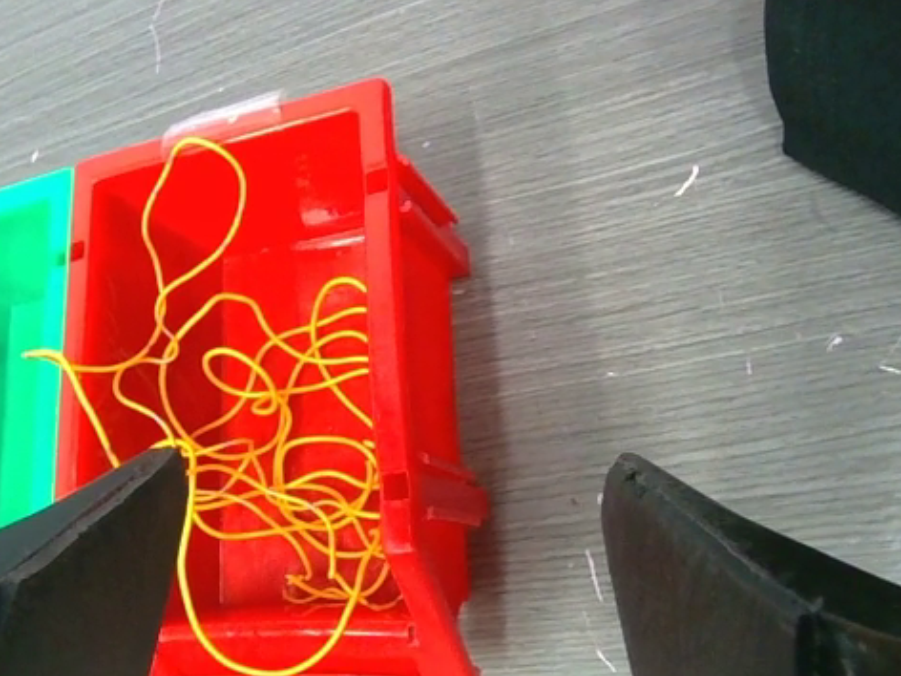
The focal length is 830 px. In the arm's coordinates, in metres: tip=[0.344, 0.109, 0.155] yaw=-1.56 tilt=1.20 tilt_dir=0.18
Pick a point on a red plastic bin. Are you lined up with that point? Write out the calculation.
Red plastic bin: pixel (321, 245)
Spot straight below the gripper: (566, 537)
Error right in the picture: about -0.087 m
Error up in the picture: about 0.115 m
Picture right, in the arm's axes = (cos(yaw), sin(yaw)) = (cos(-1.56), sin(-1.56)) = (0.011, -1.000)
Picture up, in the arm's axes = (-sin(yaw), cos(yaw)) = (1.000, 0.011)
Move = error right * picture right + error up * picture up = -0.087 * (0.011, -1.000) + 0.115 * (1.000, 0.011) = (0.114, 0.088) m
Goal = tip + move = (0.344, 0.109) + (0.114, 0.088) = (0.458, 0.197) m
Distance to move = sqrt(0.114^2 + 0.088^2) = 0.144 m
Lined up (within 0.02 m)? 0.144 >= 0.02, so no
